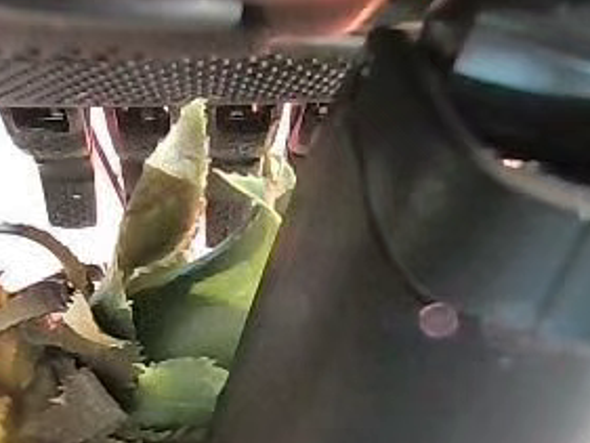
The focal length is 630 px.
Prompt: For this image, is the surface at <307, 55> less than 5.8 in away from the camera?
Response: yes

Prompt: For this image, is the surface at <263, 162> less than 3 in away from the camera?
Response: no

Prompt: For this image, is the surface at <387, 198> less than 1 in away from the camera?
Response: no

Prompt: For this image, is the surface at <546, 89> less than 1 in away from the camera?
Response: no

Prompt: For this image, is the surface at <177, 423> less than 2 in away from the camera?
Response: no

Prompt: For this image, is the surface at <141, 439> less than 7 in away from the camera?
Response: yes

